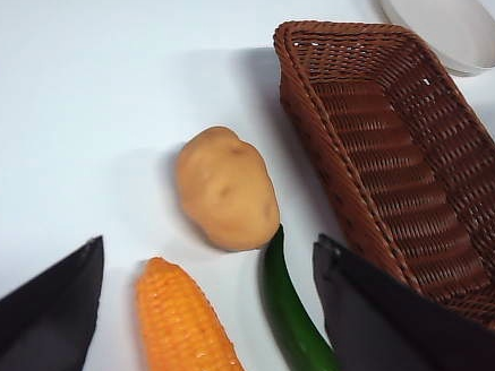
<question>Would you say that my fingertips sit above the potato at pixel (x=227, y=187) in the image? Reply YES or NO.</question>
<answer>NO.</answer>
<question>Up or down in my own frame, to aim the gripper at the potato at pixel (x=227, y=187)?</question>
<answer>Down.</answer>
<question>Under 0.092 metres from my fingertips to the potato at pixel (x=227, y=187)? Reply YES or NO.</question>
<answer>NO.</answer>
